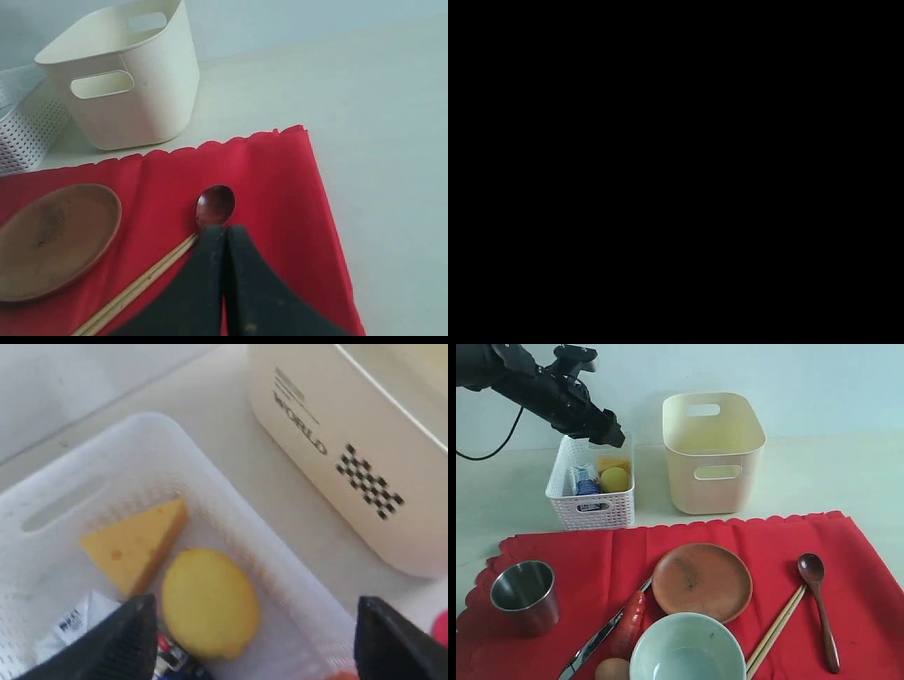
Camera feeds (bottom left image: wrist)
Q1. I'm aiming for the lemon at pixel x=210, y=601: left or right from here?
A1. It's left for the lemon at pixel x=210, y=601.

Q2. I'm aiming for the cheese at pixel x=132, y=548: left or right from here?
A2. It's left for the cheese at pixel x=132, y=548.

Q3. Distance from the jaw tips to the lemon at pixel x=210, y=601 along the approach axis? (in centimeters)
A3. About 8.8 cm along the axis.

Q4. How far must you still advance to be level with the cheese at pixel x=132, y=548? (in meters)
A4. 0.121 m along the approach axis.

